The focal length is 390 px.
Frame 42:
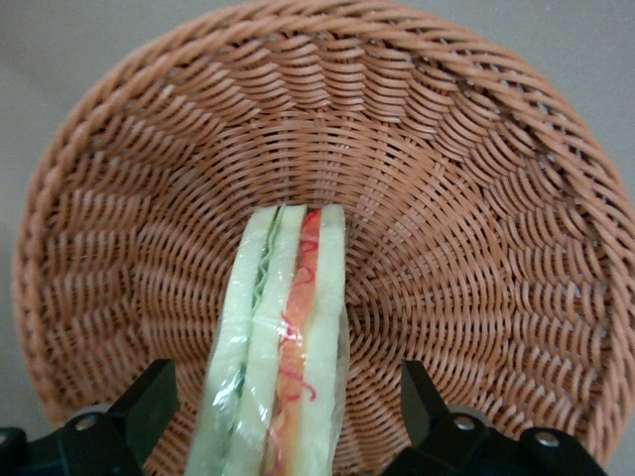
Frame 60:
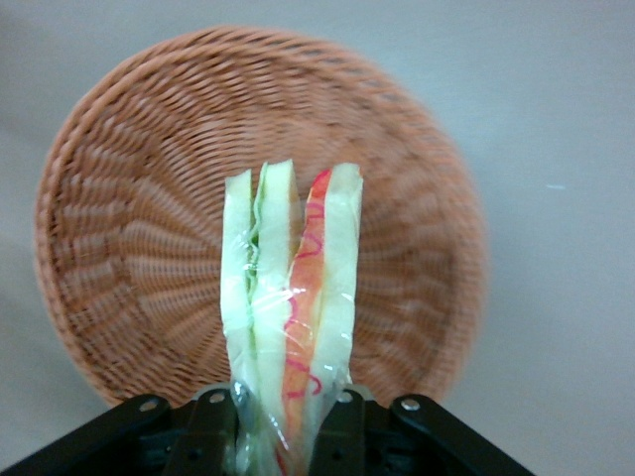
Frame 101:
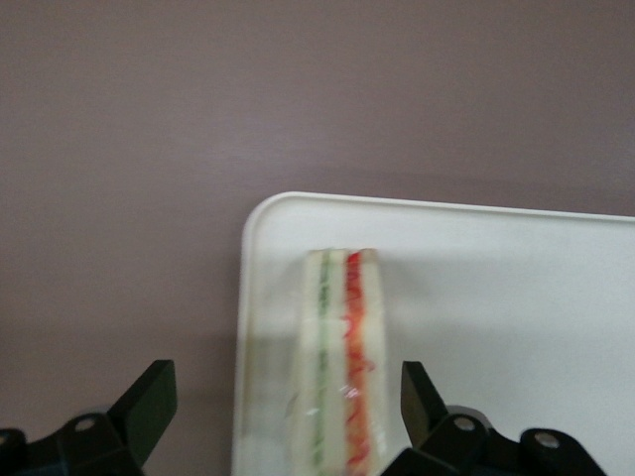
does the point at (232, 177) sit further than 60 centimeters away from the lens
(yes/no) no
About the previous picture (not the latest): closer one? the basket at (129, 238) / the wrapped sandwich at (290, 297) wrapped sandwich
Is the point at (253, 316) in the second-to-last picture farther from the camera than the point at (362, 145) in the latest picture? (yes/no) no
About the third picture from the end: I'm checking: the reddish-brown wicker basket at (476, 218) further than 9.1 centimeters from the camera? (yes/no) yes
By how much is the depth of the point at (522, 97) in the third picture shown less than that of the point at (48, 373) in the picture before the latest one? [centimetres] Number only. 7.3
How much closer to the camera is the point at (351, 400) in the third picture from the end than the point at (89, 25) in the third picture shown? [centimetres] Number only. 3.5
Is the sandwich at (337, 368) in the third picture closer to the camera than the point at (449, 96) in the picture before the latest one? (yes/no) yes
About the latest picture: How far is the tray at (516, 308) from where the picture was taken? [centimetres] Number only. 28.3
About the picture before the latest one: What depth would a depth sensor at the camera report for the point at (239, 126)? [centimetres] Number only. 26.2
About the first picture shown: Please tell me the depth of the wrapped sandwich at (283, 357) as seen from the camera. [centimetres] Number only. 14.6
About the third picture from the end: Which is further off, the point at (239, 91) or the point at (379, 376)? point at (379, 376)
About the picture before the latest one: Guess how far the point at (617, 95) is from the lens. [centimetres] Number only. 24.2
